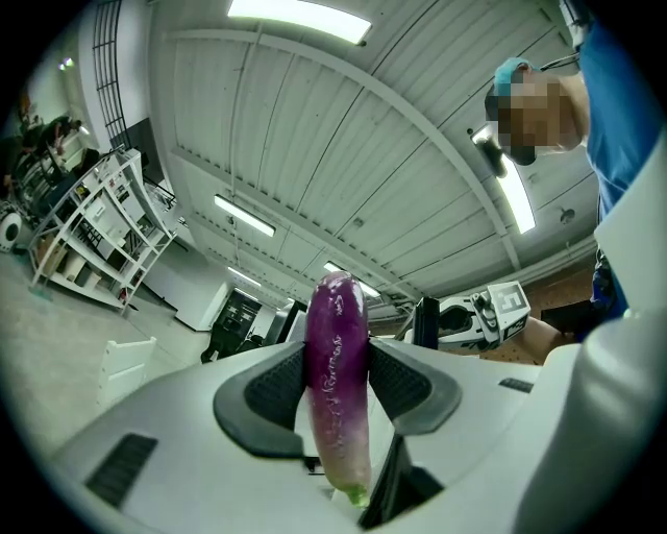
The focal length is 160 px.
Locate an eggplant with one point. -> (337, 355)
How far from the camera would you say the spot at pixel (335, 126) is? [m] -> 1.28 m
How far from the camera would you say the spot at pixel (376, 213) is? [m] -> 2.00 m
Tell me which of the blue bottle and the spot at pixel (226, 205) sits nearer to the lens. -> The camera can't see the blue bottle from here.
